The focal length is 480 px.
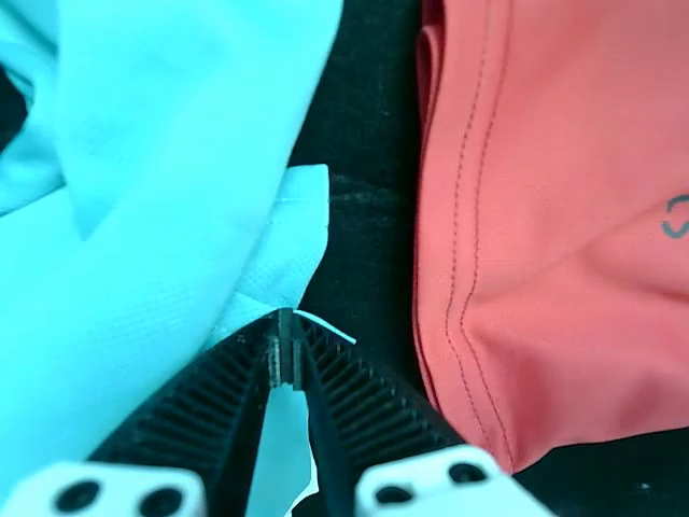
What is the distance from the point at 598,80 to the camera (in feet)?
0.51

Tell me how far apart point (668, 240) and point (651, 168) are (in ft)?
0.09

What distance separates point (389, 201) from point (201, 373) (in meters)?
0.08

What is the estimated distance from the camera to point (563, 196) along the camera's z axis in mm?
159

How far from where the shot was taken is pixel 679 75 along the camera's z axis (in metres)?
0.15

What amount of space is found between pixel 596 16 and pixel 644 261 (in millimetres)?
82

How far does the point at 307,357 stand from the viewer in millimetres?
113

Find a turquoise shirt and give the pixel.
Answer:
(141, 215)

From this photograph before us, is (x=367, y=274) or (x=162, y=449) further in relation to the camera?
(x=367, y=274)

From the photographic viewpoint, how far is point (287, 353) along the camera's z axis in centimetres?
12.6

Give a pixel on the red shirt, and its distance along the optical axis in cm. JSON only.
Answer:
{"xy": [538, 215], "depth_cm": 15.8}

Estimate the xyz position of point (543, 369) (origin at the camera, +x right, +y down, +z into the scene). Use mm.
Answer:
(68, 39, 168)

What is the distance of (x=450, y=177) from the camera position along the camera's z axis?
0.491 feet

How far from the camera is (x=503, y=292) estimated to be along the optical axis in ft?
0.53

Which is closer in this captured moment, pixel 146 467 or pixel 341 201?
pixel 146 467

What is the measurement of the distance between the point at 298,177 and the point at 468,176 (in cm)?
5.3

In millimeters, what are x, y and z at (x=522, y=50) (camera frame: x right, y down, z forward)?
(52, -60, 143)

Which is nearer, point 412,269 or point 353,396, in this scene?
point 353,396

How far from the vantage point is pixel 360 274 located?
0.539ft
